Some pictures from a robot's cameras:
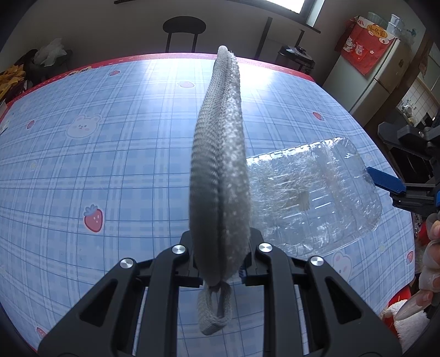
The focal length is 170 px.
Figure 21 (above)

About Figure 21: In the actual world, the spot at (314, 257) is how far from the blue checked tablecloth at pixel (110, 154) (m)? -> Roughly 0.21 metres
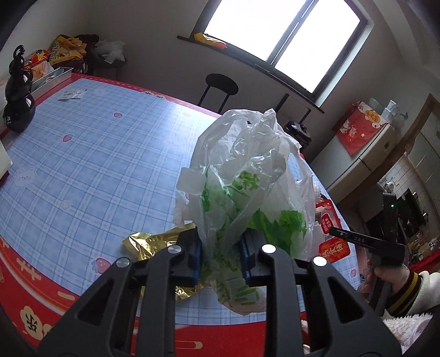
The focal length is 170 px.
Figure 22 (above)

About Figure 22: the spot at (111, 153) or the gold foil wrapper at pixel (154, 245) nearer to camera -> The gold foil wrapper at pixel (154, 245)
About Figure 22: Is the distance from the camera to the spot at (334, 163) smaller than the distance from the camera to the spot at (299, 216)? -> No
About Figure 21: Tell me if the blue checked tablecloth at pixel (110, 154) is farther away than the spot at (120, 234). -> Yes
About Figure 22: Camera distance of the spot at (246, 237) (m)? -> Roughly 0.09 metres
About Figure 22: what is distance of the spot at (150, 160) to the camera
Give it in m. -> Roughly 0.30 metres
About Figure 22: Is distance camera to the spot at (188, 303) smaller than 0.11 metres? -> No
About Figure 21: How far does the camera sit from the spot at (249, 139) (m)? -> Roughly 0.22 metres
